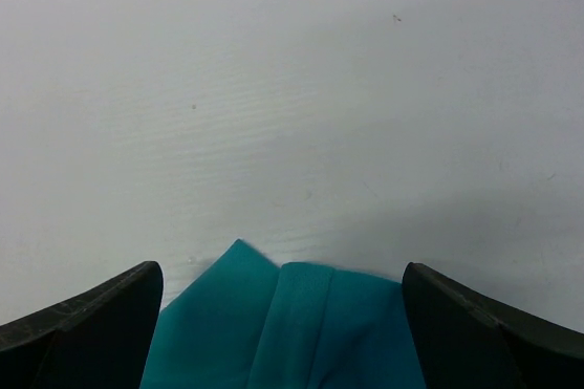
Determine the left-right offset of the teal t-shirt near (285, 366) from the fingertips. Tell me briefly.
Looks like 0.004 m right.
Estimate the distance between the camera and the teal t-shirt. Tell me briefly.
Looks like 0.160 m.
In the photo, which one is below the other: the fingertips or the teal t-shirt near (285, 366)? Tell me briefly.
In the photo, the teal t-shirt near (285, 366) is below the fingertips.
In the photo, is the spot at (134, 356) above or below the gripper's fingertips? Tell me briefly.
The spot at (134, 356) appears below the gripper's fingertips in the photo.
